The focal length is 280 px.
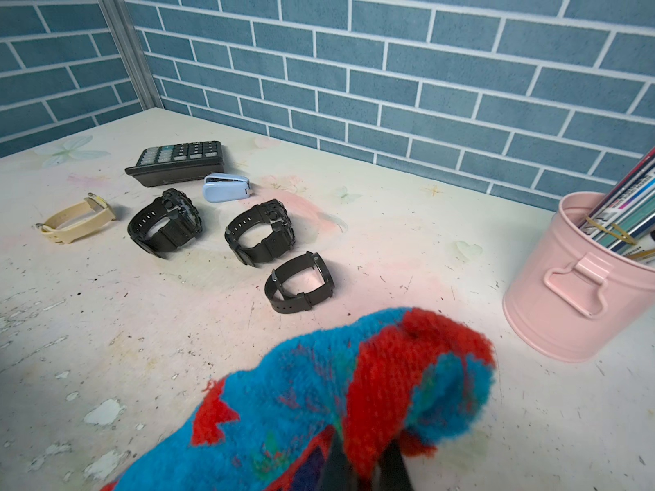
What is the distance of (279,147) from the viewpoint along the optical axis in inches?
21.96

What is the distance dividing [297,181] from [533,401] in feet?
1.314

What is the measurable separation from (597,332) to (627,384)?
0.071 m

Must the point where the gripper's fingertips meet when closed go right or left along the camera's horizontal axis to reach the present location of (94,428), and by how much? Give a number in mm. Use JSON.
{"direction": "left", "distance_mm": 178}

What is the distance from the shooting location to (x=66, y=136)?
0.573 meters

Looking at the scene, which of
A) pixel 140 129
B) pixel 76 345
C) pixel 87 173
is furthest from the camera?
pixel 140 129

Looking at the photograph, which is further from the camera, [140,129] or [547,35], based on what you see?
[140,129]

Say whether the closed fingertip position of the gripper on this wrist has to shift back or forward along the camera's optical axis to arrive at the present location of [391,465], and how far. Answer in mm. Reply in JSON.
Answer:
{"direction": "back", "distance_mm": 30}

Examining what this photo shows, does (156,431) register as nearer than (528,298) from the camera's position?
Yes

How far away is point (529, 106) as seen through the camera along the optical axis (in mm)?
377

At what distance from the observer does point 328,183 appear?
1.510ft

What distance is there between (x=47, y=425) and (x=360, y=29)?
1.785 feet

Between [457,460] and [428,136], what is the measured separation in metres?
0.437

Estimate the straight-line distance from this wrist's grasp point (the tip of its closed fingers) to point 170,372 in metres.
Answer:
0.209

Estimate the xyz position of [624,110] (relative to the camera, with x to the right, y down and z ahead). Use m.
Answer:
(0.397, -0.169, 0.331)

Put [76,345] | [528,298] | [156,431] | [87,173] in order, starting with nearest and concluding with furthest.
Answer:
[156,431]
[528,298]
[76,345]
[87,173]

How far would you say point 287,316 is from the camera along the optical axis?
27.9 centimetres

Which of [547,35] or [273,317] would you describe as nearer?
[273,317]

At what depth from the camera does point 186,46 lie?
0.601 meters

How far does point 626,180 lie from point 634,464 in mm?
204

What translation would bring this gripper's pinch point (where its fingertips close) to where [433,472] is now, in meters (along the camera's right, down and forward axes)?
(0.063, 0.095, 0.089)

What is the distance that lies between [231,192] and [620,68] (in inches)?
20.91

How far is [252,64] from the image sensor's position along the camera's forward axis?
0.553 metres

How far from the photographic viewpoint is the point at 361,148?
54.2 cm

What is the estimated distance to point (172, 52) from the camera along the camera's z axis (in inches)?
24.53

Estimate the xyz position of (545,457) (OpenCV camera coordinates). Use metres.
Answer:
(0.163, 0.148, 0.184)

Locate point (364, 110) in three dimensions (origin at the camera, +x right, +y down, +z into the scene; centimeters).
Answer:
(6.9, -22.6, 49.9)
